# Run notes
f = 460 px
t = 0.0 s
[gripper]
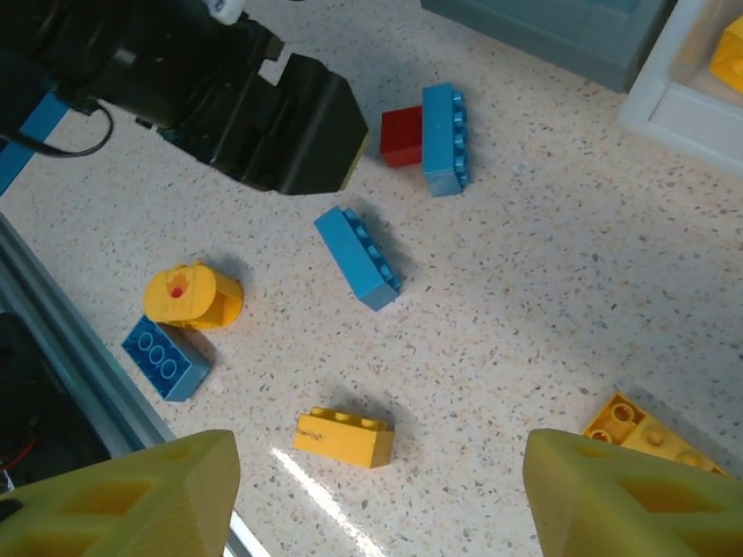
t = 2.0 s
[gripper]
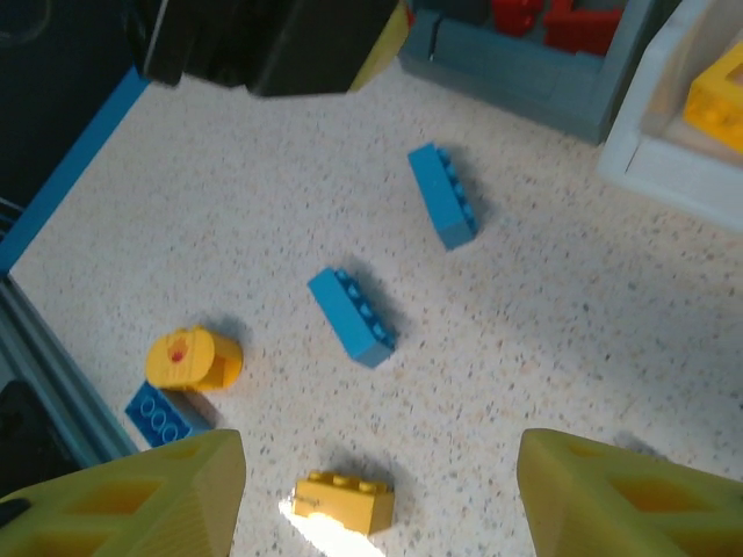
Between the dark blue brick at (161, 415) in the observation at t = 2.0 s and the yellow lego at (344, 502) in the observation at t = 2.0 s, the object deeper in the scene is the dark blue brick.
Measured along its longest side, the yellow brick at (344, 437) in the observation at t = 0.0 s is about 6 centimeters.
